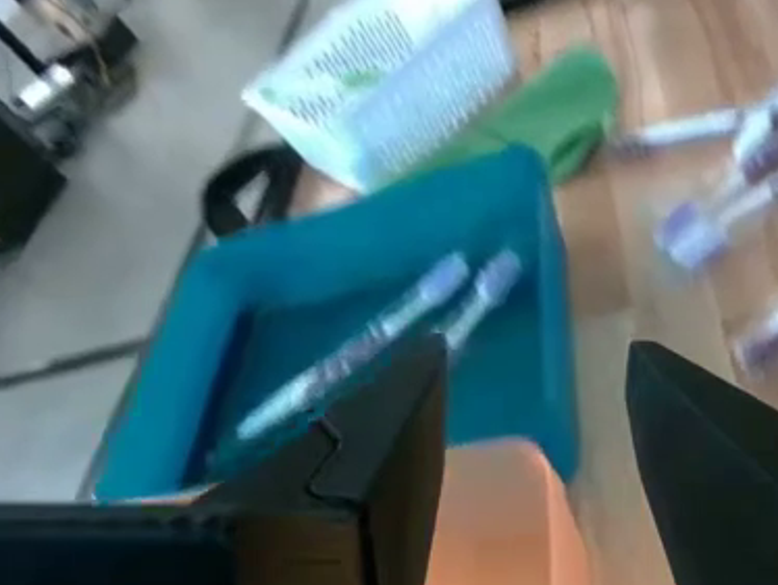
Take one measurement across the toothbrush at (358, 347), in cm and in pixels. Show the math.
Actual size: about 17.1 cm
Endpoints: (246, 438), (465, 263)
Size in pixels = sqrt((465 - 246)^2 + (438 - 263)^2) = 280 px
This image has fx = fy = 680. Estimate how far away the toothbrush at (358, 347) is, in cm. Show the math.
Depth = focal length * actual size / size in pixels = 680 * 17.1 / 280 = 41.5 cm
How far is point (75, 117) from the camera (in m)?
3.871
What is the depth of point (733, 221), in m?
0.375
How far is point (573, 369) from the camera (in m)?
0.343
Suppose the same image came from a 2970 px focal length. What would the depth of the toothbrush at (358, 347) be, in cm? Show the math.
Depth = focal length * actual size / size in pixels = 2970 * 17.1 / 280 = 181.4 cm
